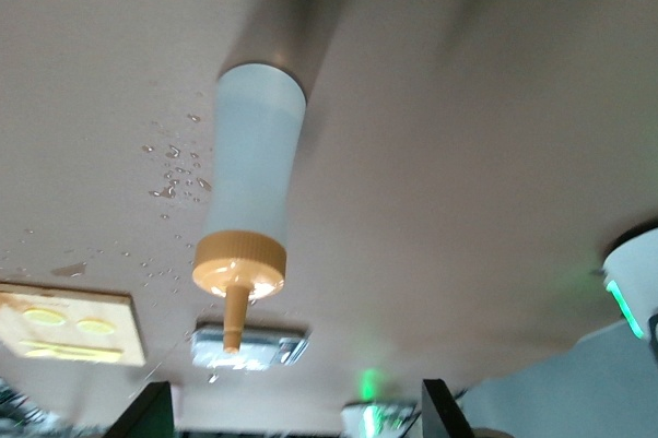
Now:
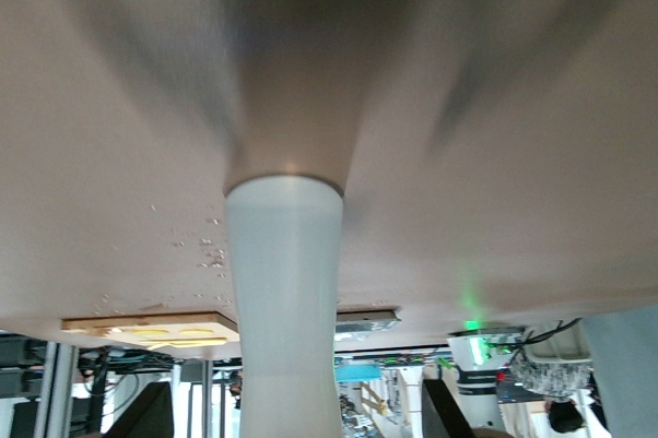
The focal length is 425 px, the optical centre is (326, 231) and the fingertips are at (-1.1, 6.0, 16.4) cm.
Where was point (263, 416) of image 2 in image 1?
[225, 206]
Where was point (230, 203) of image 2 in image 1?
[224, 82]
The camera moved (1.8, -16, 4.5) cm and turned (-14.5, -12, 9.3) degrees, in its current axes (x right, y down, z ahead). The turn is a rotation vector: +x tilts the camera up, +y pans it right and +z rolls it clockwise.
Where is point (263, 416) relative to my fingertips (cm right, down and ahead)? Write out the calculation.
Same point in image 1: (225, 206)
Lens distortion: small
Corrected for the turn = (225, 206) rotated by (14.5, 12, -9.3) degrees = (302, 107)
Disparity in y = 107 − 416 = -309 px
Pixels from centre = 107 − 231 = -124 px
Depth = (focal length × move down − pixels from centre × move ahead) / disparity = (425 × (-16) − (-124) × 4.5) / (-309) = (-6800 − (-558)) / (-309) = -6242 / (-309) = 20.2 cm
Right of the camera = (x − centre x) × depth / focal length = (263 − 326) × 20.2 / 425 = -3.0 cm
Down from the camera = (y − centre y) × depth / focal length = (416 − 231) × 20.2 / 425 = 8.8 cm
Offset = (right, down, depth) − fingertips = (-3.0, 8.8, 20.2) − (-1.1, 6.0, 16.4) = (-1.9, 2.8, 3.8) cm
Would the fingertips close on that exact spot? no
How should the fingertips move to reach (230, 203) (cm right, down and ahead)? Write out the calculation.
Same point in image 1: (224, 82)
Lens distortion: small
Corrected for the turn = (224, 82) rotated by (14.5, 12, -9.3) degrees = (274, -31)
Disparity in y = -31 − 203 = -234 px
Pixels from centre = -31 − 231 = -262 px
Depth = (focal length × move down − pixels from centre × move ahead) / disparity = (425 × (-16) − (-262) × 4.5) / (-234) = (-6800 − (-1179)) / (-234) = -5621 / (-234) = 24.0 cm
Right of the camera = (x − centre x) × depth / focal length = (230 − 326) × 24.0 / 425 = -5.4 cm
Down from the camera = (y − centre y) × depth / focal length = (203 − 231) × 24.0 / 425 = -1.6 cm
Offset = (right, down, depth) − fingertips = (-5.4, -1.6, 24.0) − (-1.1, 6.0, 16.4) = (-4.3, -7.6, 7.6) cm
Would the fingertips close on that exact spot? no
